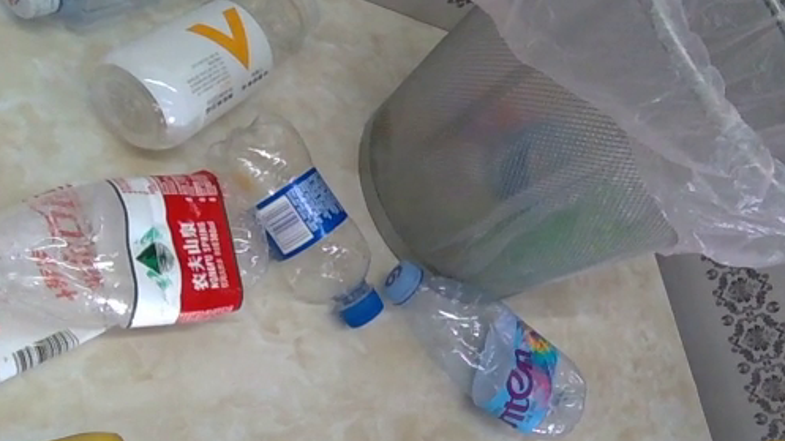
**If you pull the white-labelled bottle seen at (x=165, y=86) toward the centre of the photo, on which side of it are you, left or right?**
Right

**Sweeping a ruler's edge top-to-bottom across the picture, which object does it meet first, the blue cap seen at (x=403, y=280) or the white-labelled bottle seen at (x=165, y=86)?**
The white-labelled bottle

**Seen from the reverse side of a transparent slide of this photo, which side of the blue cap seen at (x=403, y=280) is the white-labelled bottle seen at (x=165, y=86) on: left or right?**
Right

